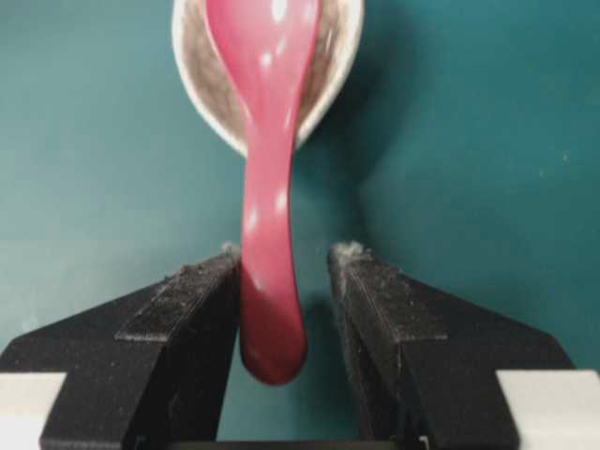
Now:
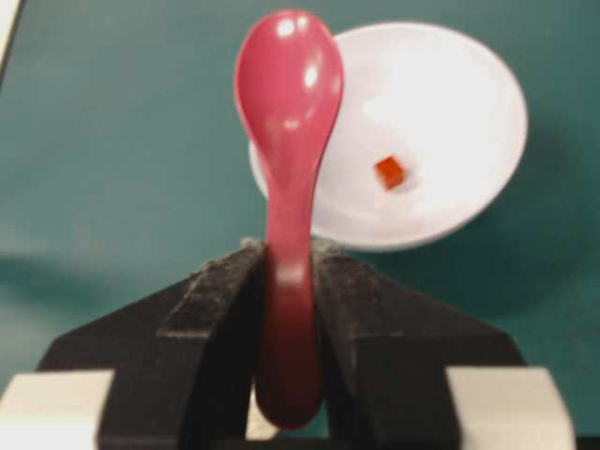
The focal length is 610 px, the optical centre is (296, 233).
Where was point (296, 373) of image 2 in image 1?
moved
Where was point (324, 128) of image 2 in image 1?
moved
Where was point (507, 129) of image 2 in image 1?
out of view
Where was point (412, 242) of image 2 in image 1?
out of view
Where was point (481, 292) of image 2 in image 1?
out of view
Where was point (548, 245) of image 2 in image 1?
out of view
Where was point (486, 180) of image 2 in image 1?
out of view
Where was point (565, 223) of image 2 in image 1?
out of view
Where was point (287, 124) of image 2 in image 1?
moved
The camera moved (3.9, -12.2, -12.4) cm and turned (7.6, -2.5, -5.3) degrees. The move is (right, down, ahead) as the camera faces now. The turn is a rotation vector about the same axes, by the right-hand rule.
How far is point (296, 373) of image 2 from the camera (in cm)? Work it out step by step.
In image 1: it moved, so can't triangulate
Estimated depth ~ 14.7 cm
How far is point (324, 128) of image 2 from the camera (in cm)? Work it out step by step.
In image 1: it moved, so can't triangulate
Estimated depth ~ 16.9 cm
